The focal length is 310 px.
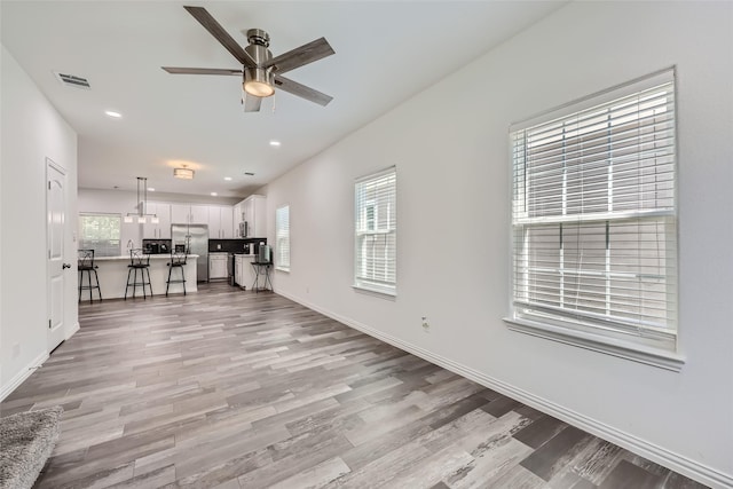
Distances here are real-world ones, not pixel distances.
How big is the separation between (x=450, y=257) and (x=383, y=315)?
4.39 ft

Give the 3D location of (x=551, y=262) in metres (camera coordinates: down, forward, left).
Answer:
(0.13, 2.20, -1.33)

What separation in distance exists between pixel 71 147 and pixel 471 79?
5.04 m

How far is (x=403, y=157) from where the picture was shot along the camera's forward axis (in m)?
3.45

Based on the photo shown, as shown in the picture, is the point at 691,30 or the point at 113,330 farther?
the point at 113,330

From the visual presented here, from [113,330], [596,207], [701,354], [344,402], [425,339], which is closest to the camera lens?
[701,354]

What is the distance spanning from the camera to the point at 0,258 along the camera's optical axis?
2336mm

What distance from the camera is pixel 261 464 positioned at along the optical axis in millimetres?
1685

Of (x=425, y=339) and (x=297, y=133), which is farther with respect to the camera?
(x=297, y=133)

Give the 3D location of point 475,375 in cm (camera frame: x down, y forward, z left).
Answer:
(113, 264, -95)

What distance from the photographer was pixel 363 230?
422 cm

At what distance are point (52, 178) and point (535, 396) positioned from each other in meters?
5.20

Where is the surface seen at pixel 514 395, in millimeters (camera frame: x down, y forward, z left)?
(1167, 2357, -1145)

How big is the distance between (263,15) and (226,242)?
30.1ft

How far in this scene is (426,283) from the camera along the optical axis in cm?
316

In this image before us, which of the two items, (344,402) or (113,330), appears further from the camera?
(113,330)

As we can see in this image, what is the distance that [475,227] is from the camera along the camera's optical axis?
2633 millimetres

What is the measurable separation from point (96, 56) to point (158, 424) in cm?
296

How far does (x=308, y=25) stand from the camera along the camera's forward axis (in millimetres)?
2219

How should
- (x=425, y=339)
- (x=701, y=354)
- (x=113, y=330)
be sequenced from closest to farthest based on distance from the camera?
(x=701, y=354) → (x=425, y=339) → (x=113, y=330)

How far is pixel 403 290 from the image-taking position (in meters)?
3.48

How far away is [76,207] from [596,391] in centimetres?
619

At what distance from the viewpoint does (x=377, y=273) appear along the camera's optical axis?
4027 mm
